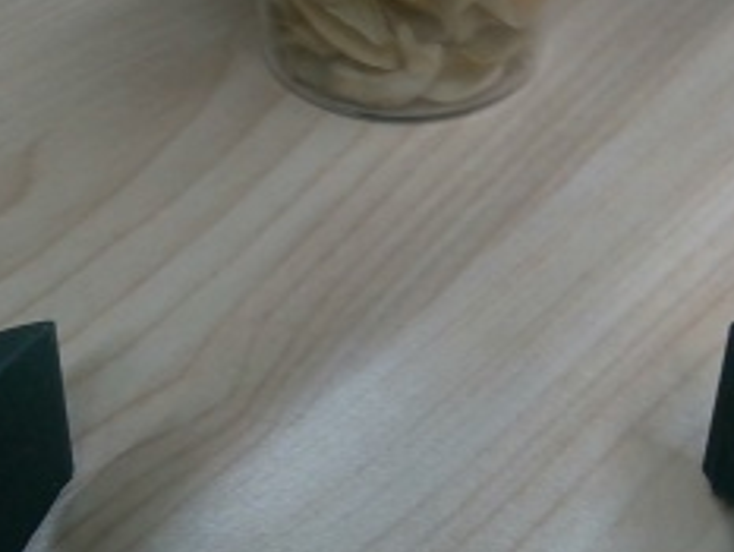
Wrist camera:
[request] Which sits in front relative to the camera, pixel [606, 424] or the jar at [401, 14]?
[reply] Pixel [606, 424].
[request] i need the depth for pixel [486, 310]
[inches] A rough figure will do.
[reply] 6 inches.
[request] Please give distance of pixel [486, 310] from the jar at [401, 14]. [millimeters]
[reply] 70 millimeters.
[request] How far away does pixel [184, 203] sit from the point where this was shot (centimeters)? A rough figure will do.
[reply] 16 centimeters.
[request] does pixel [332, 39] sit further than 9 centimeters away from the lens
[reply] Yes.
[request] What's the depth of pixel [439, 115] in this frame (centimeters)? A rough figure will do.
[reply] 18 centimeters.
